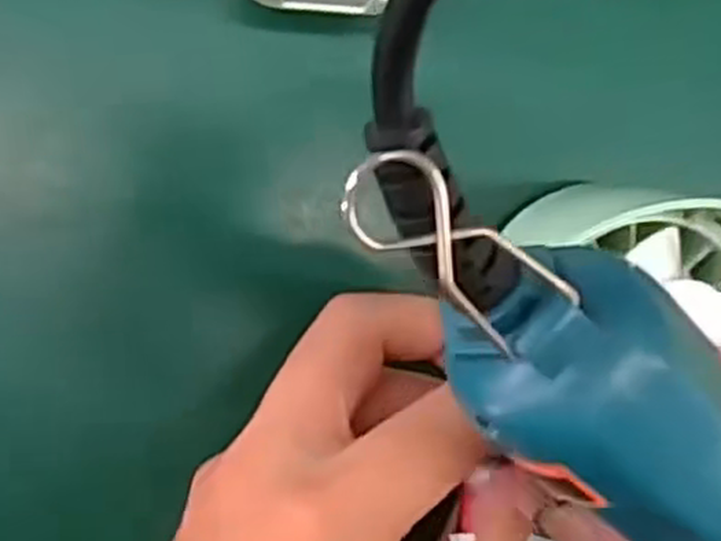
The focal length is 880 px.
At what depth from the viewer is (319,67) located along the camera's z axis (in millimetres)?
261

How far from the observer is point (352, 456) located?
194mm

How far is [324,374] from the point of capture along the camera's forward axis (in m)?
0.215

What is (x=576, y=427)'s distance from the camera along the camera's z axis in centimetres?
14.6

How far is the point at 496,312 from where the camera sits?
140mm

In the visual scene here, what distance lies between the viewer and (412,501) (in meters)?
0.200

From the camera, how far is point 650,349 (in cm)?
14.4

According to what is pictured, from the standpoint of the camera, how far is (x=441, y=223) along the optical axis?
125 millimetres
